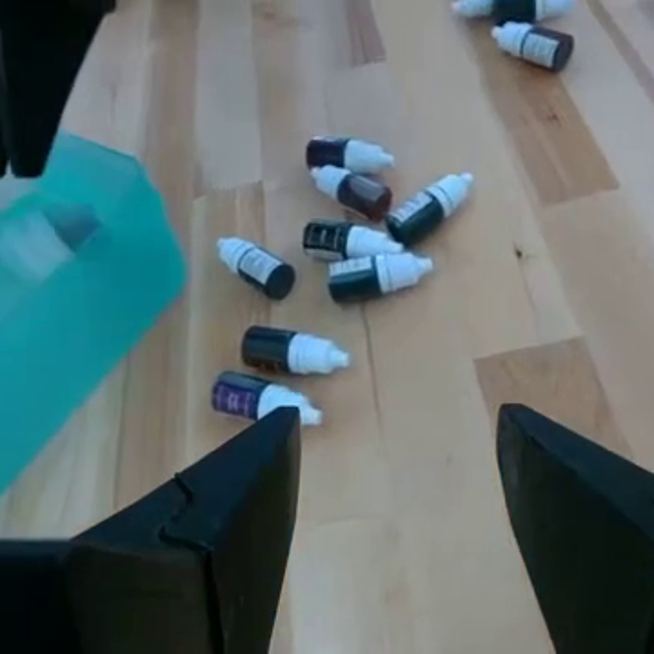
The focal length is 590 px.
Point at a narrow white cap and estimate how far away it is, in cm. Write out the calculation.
Pixel: (367, 157)
Endpoints: (344, 155), (391, 155)
Size in pixels = 391 - 344 = 47 px
Actual size ~ 2.5 cm
Distance = focal length * actual size / size in pixels = 590 * 2.5 / 47 = 31.4 cm
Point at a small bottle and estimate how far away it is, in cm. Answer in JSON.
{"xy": [246, 257], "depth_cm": 28.8}
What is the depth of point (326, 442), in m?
0.246
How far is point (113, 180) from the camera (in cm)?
29.4
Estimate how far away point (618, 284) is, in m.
0.253
